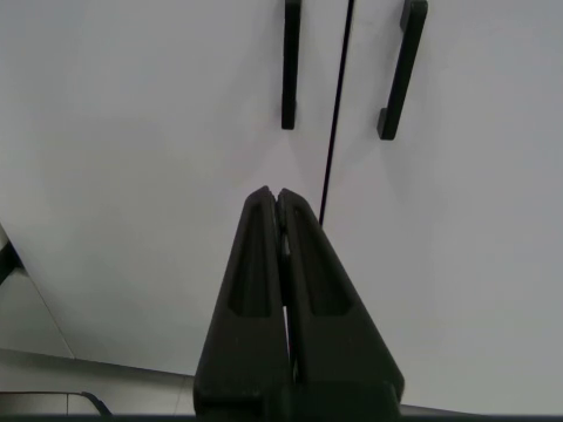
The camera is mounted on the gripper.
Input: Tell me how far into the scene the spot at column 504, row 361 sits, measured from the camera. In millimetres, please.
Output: 529
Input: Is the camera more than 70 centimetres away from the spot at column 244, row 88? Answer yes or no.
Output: no
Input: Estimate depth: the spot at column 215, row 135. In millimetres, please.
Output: 349
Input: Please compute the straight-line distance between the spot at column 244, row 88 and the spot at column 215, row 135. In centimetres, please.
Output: 5.3
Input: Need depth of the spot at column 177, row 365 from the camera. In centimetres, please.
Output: 61.9
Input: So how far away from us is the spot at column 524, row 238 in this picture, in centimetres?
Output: 39.8
